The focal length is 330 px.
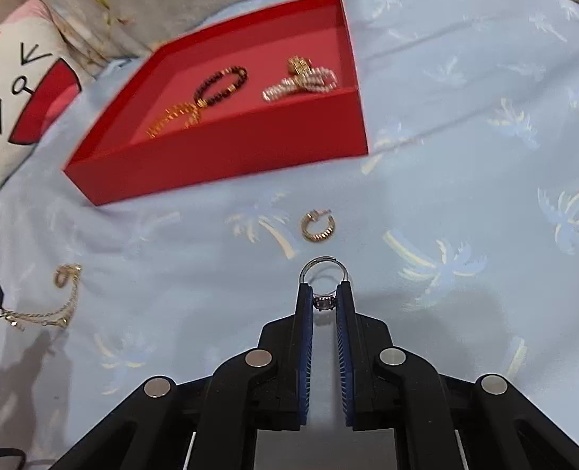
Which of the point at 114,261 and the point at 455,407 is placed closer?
the point at 455,407

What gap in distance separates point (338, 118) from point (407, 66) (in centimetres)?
13.2

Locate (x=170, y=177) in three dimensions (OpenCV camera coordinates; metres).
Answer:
(-0.087, -0.040, 0.223)

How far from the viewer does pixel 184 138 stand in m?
0.193

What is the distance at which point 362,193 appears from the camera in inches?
7.03

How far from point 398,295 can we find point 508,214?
74 millimetres

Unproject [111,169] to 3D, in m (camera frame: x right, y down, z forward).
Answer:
(-0.136, -0.047, 0.220)

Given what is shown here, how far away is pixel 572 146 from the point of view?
0.150 metres

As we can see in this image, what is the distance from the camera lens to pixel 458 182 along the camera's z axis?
0.535 ft

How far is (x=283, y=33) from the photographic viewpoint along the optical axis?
34.1 cm

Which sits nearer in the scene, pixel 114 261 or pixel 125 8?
pixel 114 261

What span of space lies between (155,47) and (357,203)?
58.6cm

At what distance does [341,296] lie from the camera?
4.46 inches

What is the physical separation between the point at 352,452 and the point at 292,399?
0.061 meters

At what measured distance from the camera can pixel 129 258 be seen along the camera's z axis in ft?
0.678

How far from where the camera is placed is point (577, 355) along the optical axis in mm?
91

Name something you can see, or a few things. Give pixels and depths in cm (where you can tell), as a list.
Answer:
- red tray (238, 152): 20.0 cm
- silver ring (323, 275)
- gold hoop earring (317, 225)

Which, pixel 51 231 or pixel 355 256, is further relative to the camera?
pixel 51 231
